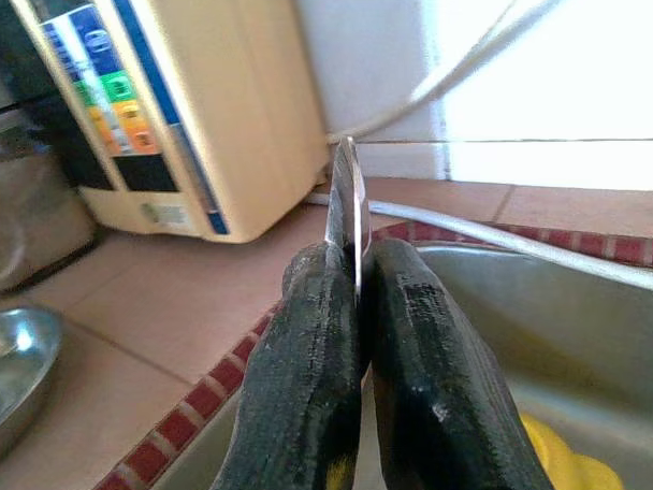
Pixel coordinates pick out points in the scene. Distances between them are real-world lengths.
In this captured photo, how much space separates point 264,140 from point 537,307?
23.2cm

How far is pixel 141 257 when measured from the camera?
40.0 centimetres

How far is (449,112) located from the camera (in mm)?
353

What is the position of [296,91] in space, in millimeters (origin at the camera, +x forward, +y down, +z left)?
(366, -133, 26)

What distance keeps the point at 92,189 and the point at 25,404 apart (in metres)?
0.23

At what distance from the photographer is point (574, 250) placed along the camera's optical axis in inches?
10.69

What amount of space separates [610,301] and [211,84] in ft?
0.95

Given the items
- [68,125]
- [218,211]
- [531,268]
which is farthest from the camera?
[68,125]

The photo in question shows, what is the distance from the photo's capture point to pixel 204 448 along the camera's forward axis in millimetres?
234

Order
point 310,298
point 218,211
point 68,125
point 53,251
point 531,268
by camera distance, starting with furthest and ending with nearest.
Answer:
point 53,251 → point 68,125 → point 218,211 → point 531,268 → point 310,298

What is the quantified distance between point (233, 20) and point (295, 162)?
117mm

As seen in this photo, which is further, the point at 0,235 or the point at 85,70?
the point at 0,235

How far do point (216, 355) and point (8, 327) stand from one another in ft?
0.54

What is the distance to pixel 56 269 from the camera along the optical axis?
41.5 centimetres

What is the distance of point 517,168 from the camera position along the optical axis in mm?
347

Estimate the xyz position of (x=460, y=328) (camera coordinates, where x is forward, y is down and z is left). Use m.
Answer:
(0.064, 0.012, -0.020)

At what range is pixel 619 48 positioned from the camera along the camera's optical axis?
0.892 feet

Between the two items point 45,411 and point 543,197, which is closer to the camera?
point 45,411

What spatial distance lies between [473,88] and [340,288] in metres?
0.31

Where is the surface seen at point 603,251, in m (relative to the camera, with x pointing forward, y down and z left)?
(0.264, 0.004, -0.172)

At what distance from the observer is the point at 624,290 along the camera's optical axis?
250 mm

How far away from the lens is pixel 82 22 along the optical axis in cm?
27.7

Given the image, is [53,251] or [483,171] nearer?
[483,171]
